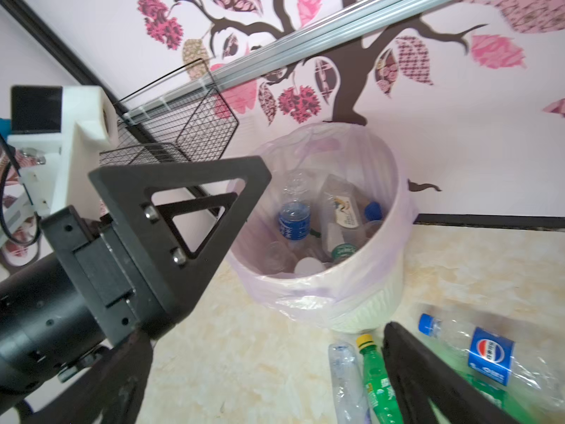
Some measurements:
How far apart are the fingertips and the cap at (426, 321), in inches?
17.0 in
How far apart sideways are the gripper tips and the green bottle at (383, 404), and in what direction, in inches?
6.9 in to the right
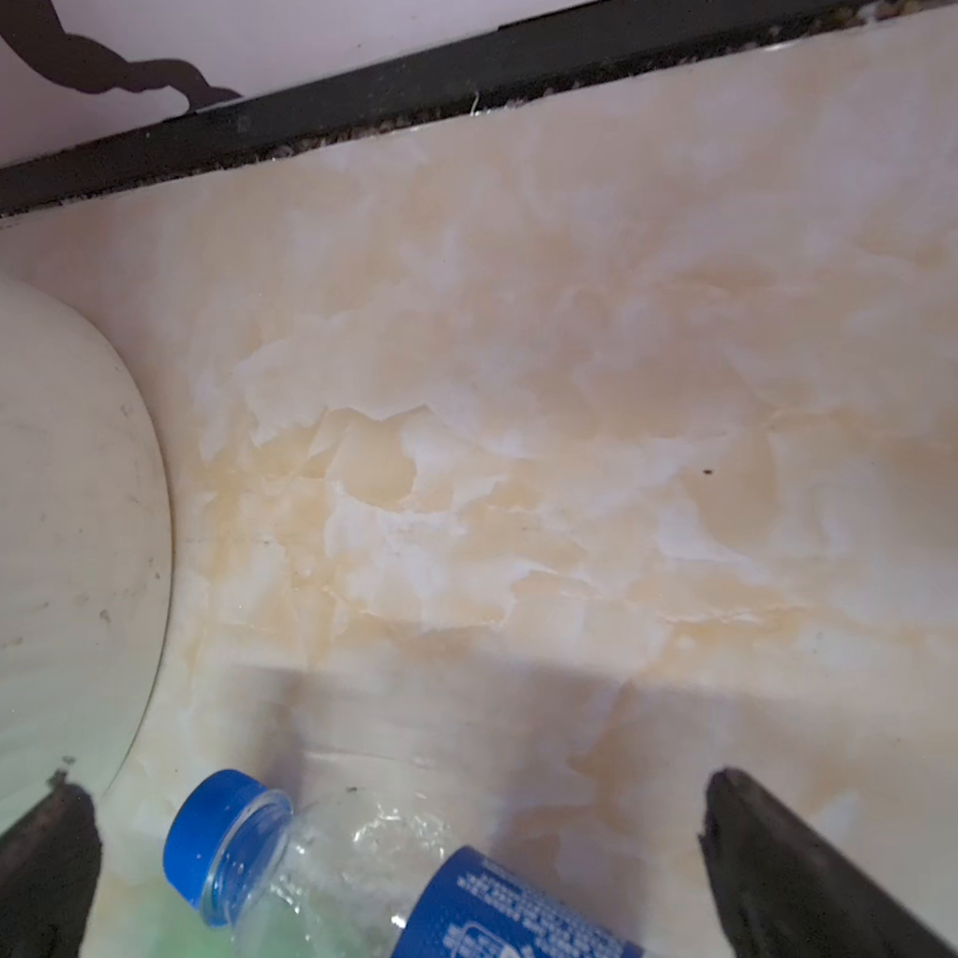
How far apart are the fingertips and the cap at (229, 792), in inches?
3.6 in
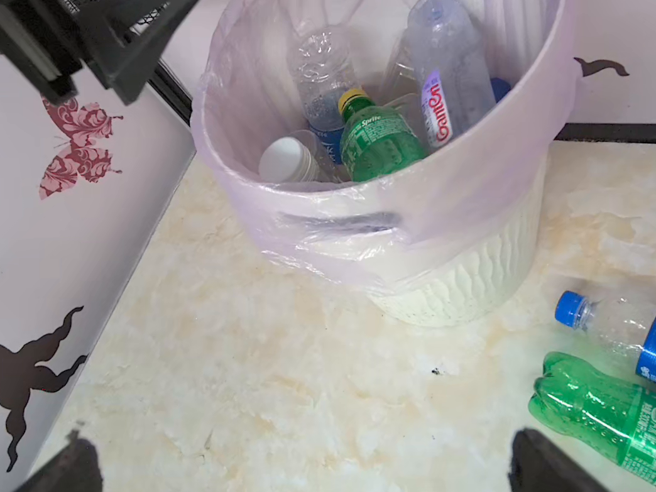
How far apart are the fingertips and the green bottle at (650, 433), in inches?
13.8 in
